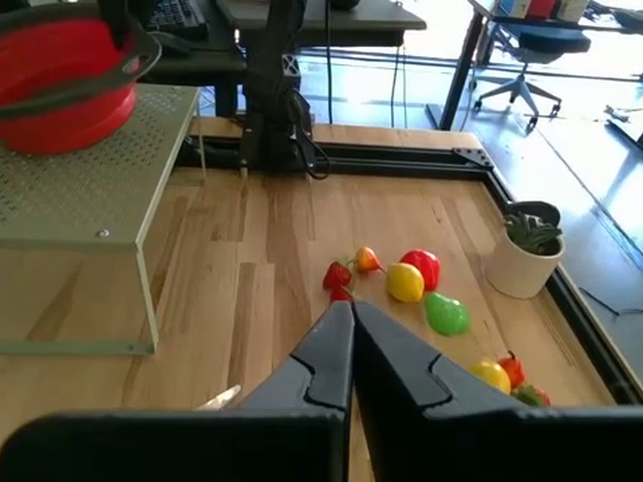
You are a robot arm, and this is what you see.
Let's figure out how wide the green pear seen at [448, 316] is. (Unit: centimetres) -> 4.7
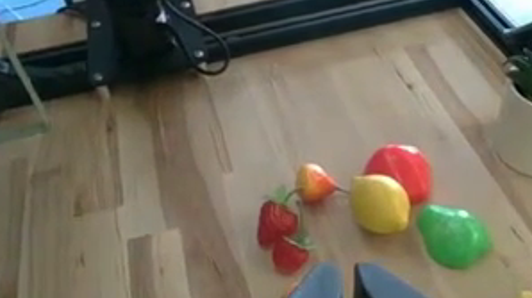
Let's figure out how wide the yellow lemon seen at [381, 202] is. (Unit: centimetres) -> 4.5
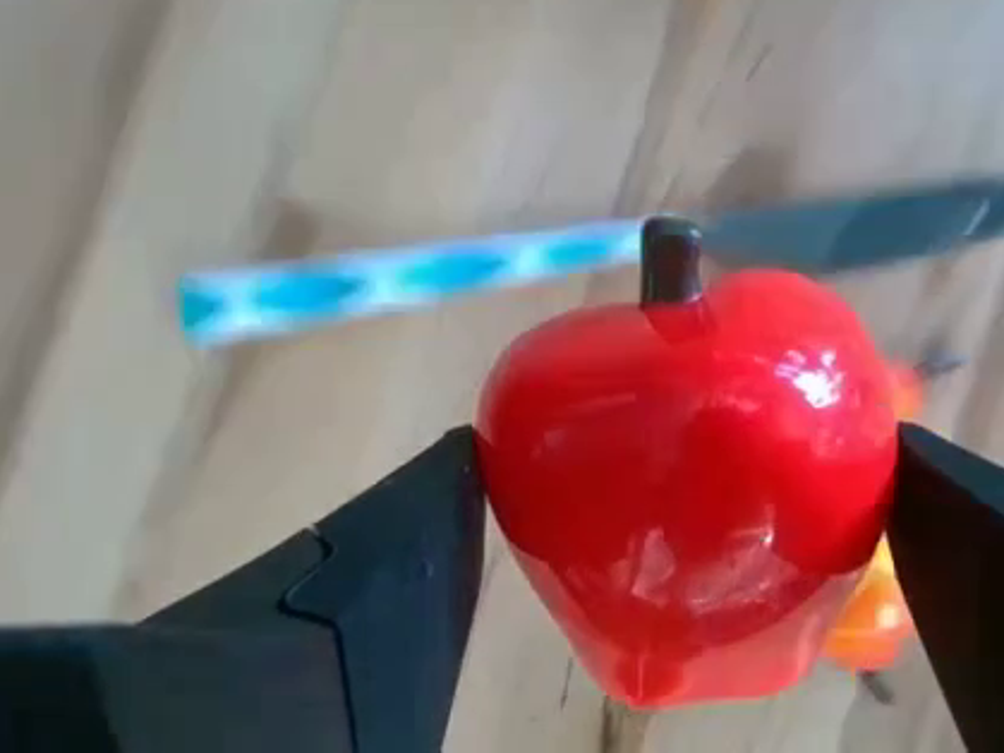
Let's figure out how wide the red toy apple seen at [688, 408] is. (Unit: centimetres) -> 5.2
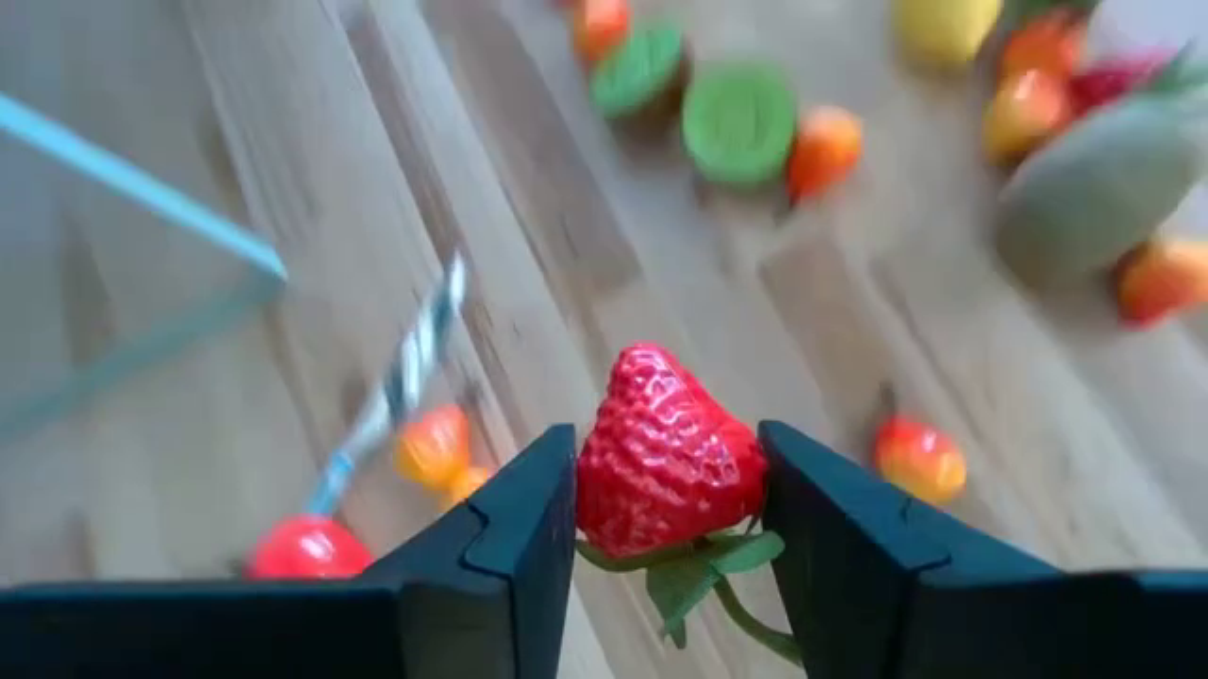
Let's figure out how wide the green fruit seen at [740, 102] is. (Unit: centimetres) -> 4.6
